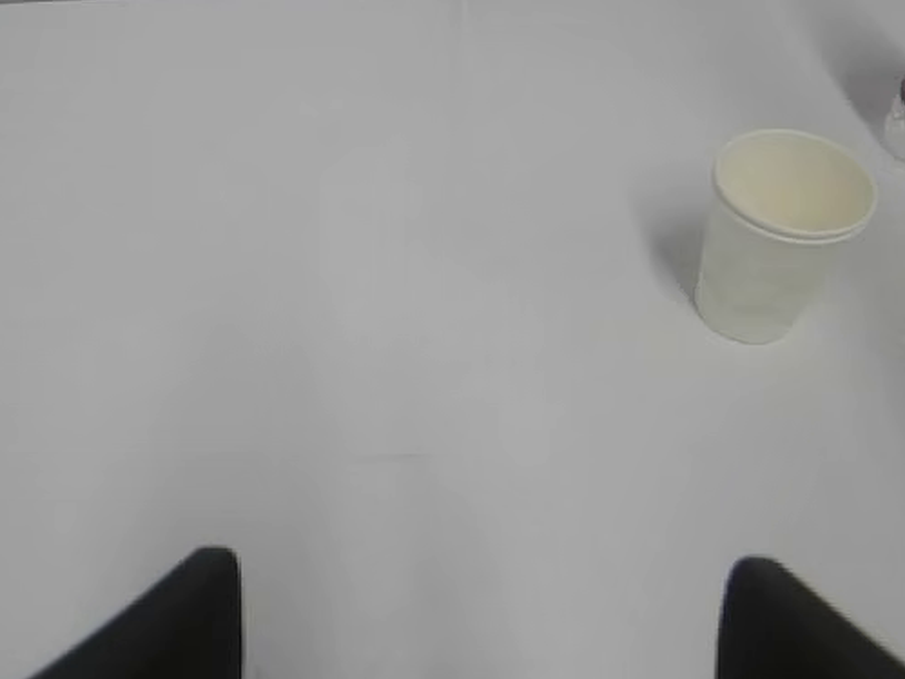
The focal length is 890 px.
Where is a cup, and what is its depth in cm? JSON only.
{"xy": [793, 193], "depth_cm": 43.3}
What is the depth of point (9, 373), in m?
0.43
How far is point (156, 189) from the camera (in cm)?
52.0
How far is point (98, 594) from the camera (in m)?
0.36
